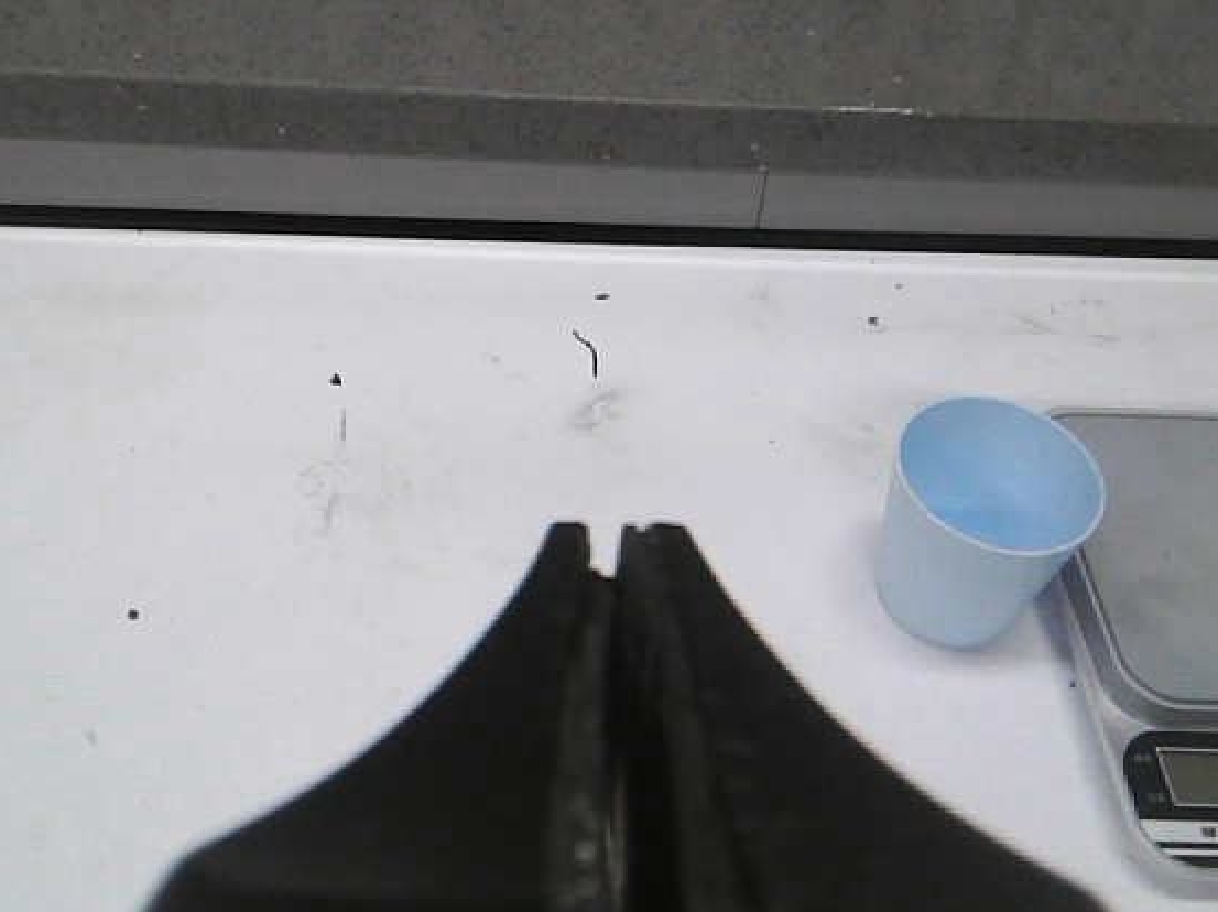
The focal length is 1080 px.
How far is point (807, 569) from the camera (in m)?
0.47
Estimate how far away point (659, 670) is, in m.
0.09
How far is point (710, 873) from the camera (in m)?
0.07
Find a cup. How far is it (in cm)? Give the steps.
Position in the image: (996, 494)
Endpoints: (962, 647), (1017, 406)
Span in the image = sqrt((1017 - 962)**2 + (647 - 406)**2) = 247 px
Physical span ~ 9.9 cm
Distance from the camera = focal length * physical span / span in the image = 1080 * 9.9 / 247 = 43.3 cm
